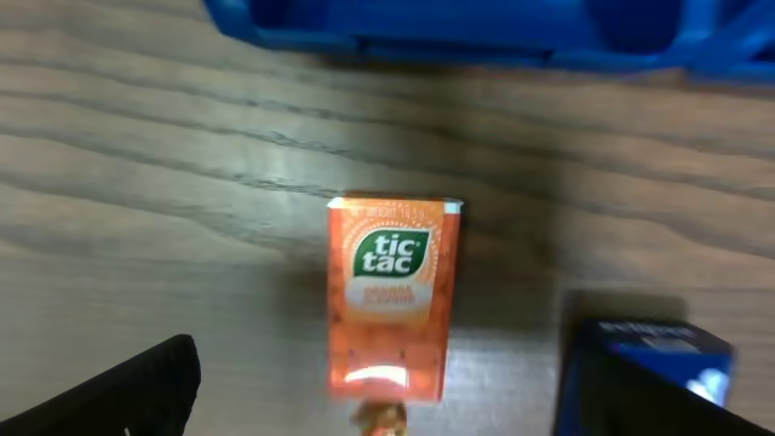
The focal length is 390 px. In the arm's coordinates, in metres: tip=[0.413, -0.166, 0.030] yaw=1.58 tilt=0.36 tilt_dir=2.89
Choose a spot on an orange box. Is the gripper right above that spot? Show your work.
Orange box: pixel (394, 234)
Spot straight below the gripper: (377, 327)
Offset right in the image ≈ 0.004 m
Offset up in the image ≈ 0.029 m
Image right, in the arm's axes = (cos(yaw), sin(yaw)) = (cos(1.58), sin(1.58)) = (-0.009, 1.000)
Image up, in the arm's axes = (-sin(yaw), cos(yaw)) = (-1.000, -0.009)
Move = offset right * image right + offset up * image up = 0.004 * (-0.009, 1.000) + 0.029 * (-1.000, -0.009) = (-0.029, 0.004) m
Goal = tip + move = (0.413, -0.166) + (-0.029, 0.004) = (0.384, -0.162) m
Length of the move = sqrt((-0.029)^2 + 0.004^2) = 0.029 m
Lined up (within 0.02 m)? 0.029 >= 0.02, so no
